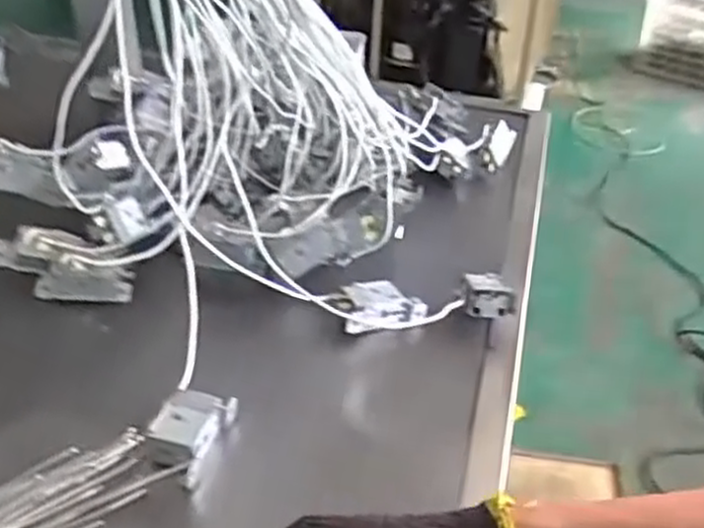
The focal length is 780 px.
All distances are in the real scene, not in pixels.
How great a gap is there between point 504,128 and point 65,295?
0.444 m

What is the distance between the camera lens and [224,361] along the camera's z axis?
0.613 m

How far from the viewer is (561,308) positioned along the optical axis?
5.762ft

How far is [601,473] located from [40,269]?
118.5 cm

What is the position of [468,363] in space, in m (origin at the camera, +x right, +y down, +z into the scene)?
(0.091, 0.078, 0.601)

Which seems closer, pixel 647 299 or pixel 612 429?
pixel 612 429

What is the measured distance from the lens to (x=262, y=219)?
66.6cm

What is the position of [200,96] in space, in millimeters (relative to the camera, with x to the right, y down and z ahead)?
(-114, -128, 615)

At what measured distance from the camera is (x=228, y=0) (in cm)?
53.1

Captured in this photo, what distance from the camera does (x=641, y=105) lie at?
257.5 cm

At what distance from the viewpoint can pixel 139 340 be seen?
2.087 feet

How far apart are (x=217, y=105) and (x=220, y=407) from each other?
0.791 feet

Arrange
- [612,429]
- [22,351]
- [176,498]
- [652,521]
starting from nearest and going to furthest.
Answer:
[652,521], [176,498], [22,351], [612,429]

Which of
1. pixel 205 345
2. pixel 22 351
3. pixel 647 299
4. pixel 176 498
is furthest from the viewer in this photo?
pixel 647 299

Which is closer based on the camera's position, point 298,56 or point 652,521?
point 652,521

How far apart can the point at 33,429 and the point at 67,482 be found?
0.090 meters

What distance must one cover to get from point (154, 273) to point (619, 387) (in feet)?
4.101

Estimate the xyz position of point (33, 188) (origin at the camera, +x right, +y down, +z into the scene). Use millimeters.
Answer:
(-255, -60, 658)

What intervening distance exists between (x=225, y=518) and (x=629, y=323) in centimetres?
145.5

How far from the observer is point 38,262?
62.2 cm

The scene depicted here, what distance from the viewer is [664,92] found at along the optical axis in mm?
2639

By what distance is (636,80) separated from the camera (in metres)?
2.666

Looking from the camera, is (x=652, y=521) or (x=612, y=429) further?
(x=612, y=429)
